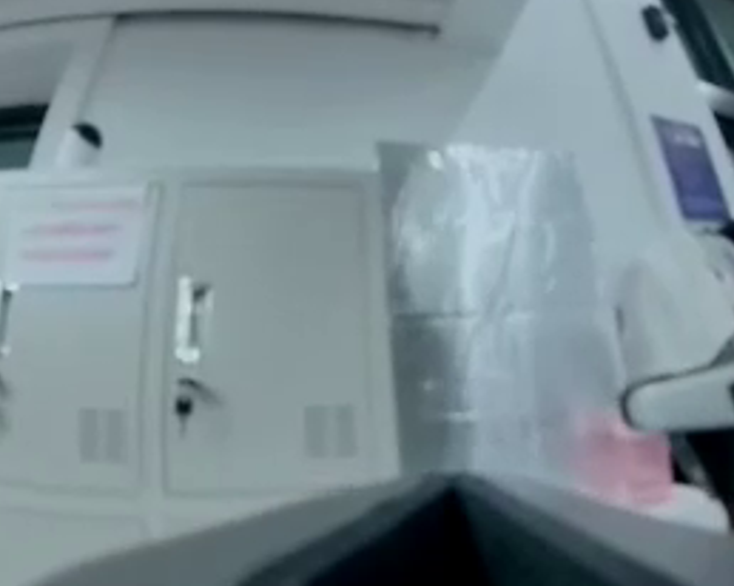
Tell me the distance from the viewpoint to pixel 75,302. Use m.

Its depth is about 0.537 meters.

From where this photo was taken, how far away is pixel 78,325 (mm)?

Roughly 529 millimeters.

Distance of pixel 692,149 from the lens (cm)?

Pixel 692,149 sits about 130.7 centimeters away.

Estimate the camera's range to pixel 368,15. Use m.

1.242 meters or so.

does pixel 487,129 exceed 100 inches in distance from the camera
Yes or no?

No.

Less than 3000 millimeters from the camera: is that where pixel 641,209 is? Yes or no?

Yes.

